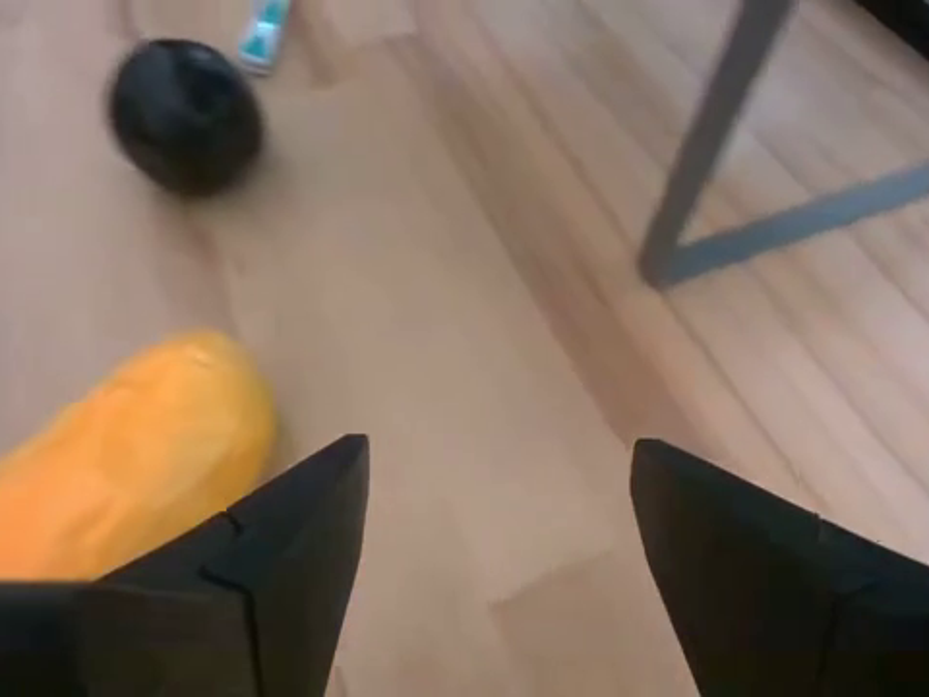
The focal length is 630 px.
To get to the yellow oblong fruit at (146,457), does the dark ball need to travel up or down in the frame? down
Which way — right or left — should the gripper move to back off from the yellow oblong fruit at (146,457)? right
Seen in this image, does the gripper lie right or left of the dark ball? right
